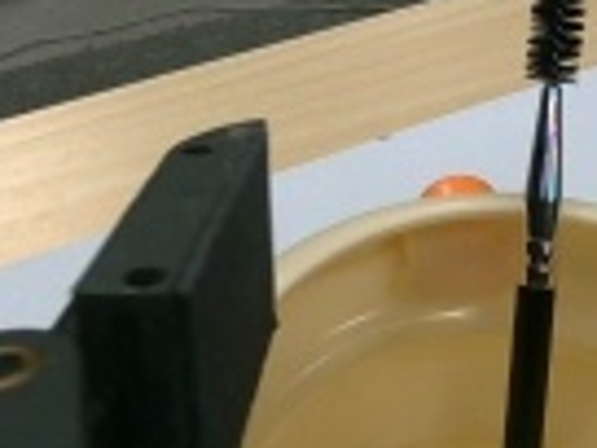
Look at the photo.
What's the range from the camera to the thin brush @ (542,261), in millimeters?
138 mm.

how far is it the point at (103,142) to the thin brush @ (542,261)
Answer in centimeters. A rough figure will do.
24 cm.

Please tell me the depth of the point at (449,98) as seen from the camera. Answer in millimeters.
360 mm.

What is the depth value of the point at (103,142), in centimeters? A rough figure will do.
35 cm.

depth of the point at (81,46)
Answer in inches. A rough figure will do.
63 in.

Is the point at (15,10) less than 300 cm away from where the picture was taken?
Yep.

